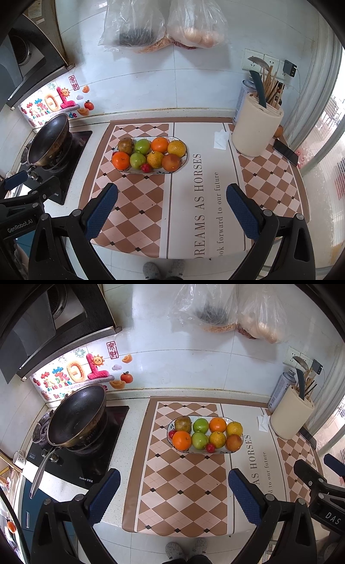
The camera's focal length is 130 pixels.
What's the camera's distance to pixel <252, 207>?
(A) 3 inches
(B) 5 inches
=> (A) 3 inches
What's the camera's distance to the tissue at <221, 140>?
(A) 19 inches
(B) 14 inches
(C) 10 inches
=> (A) 19 inches
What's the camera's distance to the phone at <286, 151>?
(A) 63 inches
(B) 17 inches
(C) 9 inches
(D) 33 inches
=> (B) 17 inches
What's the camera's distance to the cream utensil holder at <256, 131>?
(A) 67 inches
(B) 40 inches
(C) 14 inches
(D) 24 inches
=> (C) 14 inches
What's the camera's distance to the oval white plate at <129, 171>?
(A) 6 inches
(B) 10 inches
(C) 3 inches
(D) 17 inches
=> (D) 17 inches
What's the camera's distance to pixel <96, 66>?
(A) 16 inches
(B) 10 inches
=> (A) 16 inches
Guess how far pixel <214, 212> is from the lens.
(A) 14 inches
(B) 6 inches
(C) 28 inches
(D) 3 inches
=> (A) 14 inches
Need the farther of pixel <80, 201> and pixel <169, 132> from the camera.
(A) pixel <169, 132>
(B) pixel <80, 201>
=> (A) pixel <169, 132>
